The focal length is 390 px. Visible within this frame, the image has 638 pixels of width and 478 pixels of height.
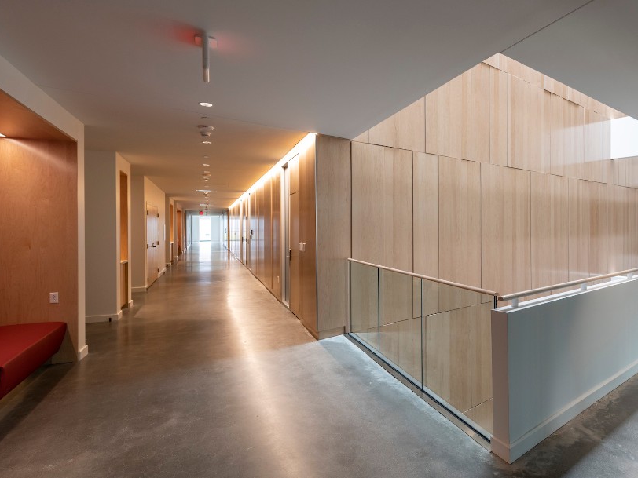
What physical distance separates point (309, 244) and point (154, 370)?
8.11 ft

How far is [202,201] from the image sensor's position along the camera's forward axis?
65.0ft

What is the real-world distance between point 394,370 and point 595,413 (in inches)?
74.0

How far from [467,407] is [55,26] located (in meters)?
4.01

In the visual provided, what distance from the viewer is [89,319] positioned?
7.34 m

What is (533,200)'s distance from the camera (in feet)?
26.7

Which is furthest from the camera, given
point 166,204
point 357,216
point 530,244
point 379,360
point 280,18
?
point 166,204

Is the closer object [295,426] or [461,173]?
[295,426]

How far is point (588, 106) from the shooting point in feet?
32.8

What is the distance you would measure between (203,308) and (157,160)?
2975 millimetres

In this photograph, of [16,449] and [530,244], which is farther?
[530,244]

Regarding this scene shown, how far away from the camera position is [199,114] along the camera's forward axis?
15.8 ft

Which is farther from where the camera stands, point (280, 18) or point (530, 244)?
point (530, 244)

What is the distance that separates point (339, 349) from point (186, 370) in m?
1.76

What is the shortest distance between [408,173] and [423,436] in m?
4.29

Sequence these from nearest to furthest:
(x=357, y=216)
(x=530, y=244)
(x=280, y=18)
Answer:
(x=280, y=18) < (x=357, y=216) < (x=530, y=244)

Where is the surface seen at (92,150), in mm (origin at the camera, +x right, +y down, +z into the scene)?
(-3702, -1498, 7403)

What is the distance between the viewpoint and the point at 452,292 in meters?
3.15

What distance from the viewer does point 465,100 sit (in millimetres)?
6894

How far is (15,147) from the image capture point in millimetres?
5005

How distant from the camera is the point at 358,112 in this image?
4461 mm

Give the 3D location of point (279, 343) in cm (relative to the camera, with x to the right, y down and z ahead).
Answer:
(-48, 142, 549)

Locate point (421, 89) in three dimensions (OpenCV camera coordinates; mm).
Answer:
(979, -1404, 3552)
